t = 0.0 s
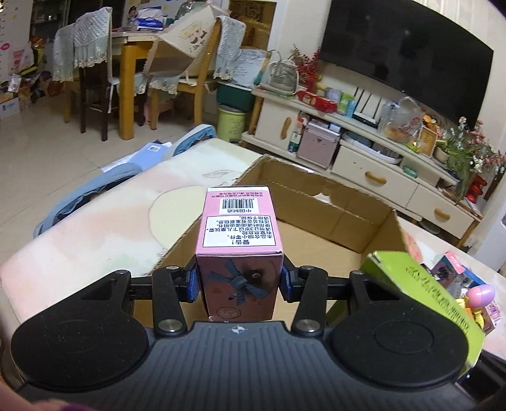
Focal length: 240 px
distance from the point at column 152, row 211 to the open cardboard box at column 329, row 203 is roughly 276 mm
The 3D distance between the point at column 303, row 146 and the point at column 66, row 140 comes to 1641 mm.
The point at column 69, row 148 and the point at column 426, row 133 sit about 2254 mm from each other.
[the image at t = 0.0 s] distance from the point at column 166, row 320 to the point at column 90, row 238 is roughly 309 mm
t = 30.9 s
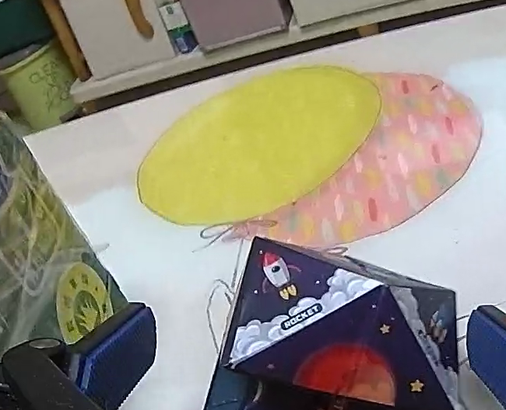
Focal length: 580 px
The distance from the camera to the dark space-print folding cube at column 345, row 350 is 115 mm.
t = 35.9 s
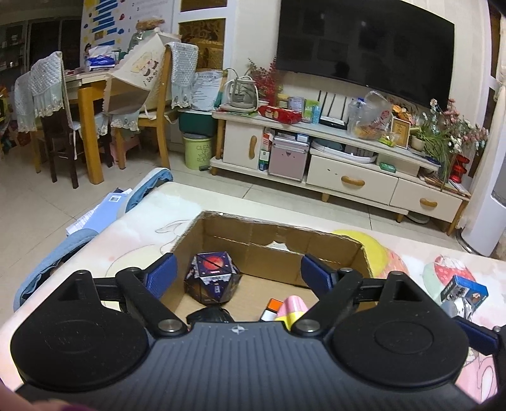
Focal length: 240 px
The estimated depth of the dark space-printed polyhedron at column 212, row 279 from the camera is 254 mm.
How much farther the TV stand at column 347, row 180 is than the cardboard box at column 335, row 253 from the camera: 942 mm.
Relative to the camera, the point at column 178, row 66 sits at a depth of 1186 mm.
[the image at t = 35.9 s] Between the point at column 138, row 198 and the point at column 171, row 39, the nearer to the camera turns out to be the point at column 138, row 198.
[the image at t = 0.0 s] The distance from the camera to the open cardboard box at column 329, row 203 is 339 mm.
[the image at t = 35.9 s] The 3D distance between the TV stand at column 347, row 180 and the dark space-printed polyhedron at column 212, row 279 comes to 1151 mm.
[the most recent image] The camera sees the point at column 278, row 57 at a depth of 1276 mm.
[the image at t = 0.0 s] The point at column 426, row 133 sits 1037 mm from the camera.
